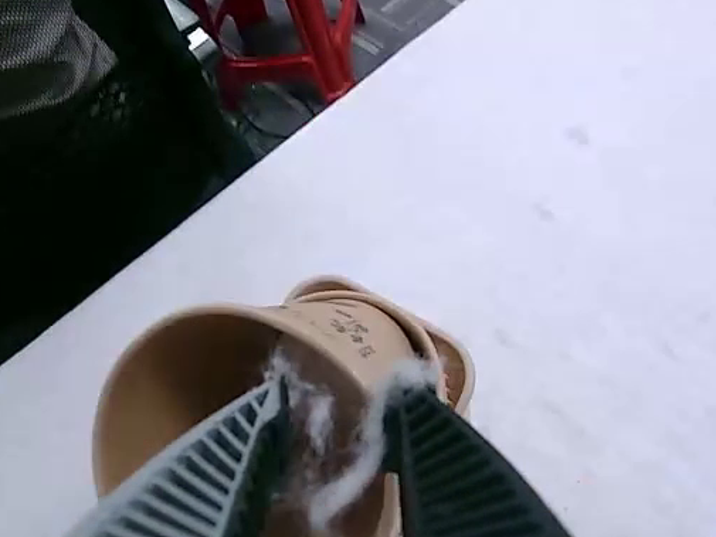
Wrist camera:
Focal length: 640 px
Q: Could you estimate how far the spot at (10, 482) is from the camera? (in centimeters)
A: 36 cm
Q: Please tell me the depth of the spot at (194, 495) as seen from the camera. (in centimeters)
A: 10 cm
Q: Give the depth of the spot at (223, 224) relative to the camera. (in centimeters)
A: 40 cm
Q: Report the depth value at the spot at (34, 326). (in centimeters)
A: 59 cm
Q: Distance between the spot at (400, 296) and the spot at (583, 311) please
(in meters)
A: 0.09 m
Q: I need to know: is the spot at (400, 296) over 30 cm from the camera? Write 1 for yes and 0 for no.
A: 1
